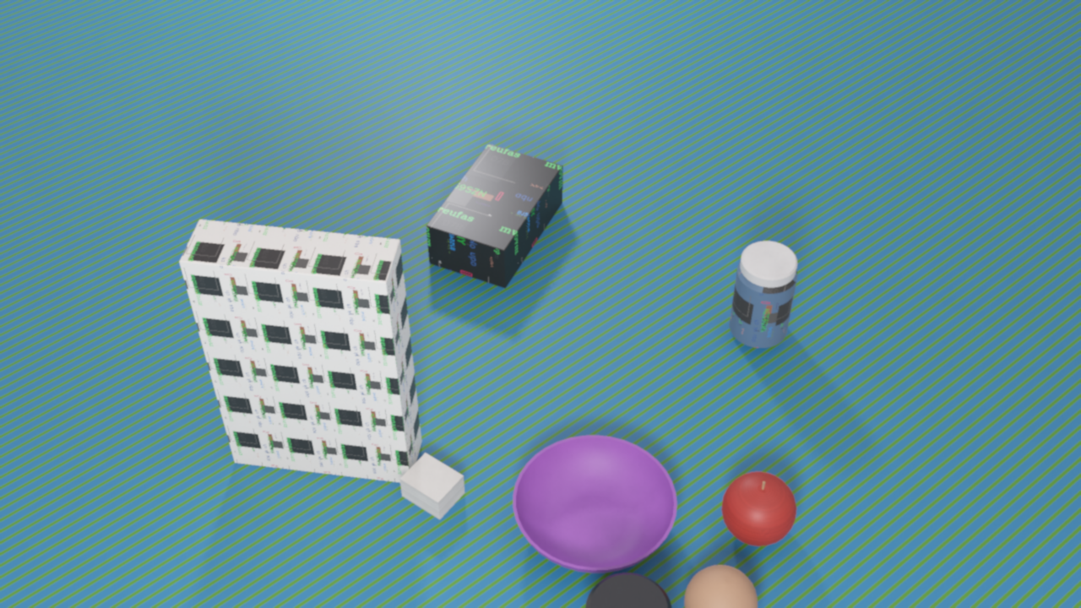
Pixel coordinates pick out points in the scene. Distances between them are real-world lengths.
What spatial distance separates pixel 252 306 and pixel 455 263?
1.305ft

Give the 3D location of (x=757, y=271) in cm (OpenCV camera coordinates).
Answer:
(22.9, -3.4, 141.8)

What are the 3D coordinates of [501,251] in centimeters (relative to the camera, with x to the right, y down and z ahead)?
(-4.4, -6.0, 151.6)

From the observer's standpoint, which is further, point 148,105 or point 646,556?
point 148,105

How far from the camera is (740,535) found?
1.286 metres

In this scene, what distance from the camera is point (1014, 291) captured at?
1552 millimetres

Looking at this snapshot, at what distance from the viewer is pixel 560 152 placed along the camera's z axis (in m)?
1.728

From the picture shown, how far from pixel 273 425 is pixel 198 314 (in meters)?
0.159

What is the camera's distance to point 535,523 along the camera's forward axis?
4.316ft

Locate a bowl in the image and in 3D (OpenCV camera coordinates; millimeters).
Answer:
(594, 503), at (54, 200, 1344)

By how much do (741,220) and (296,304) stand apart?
649 millimetres

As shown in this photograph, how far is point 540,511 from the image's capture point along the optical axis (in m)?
1.330

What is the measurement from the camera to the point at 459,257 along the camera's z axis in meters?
1.556

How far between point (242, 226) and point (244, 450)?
10.77 inches

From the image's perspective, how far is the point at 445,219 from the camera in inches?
60.97

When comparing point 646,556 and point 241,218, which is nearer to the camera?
point 646,556

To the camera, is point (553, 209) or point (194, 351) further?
point (553, 209)

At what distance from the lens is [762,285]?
141.9 cm
